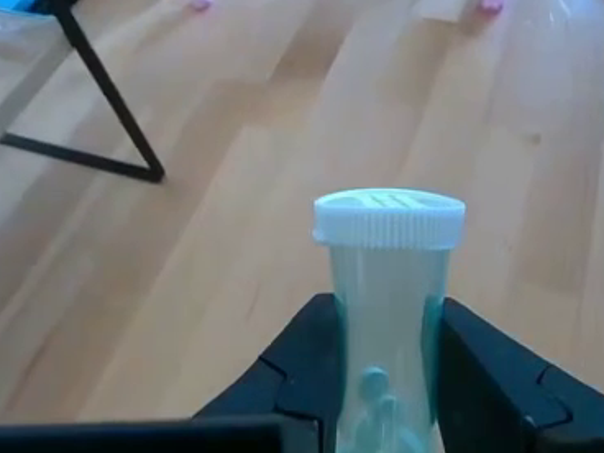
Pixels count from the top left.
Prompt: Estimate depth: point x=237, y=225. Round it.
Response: Point x=237, y=225 sits about 40 centimeters away.

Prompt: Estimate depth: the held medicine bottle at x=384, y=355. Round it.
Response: The held medicine bottle at x=384, y=355 sits about 9 centimeters away.

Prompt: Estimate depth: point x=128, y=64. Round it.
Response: Point x=128, y=64 sits about 51 centimeters away.

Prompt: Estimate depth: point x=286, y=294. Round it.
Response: Point x=286, y=294 sits about 37 centimeters away.

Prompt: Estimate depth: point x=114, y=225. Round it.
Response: Point x=114, y=225 sits about 42 centimeters away.

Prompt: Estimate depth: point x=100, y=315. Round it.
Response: Point x=100, y=315 sits about 38 centimeters away.

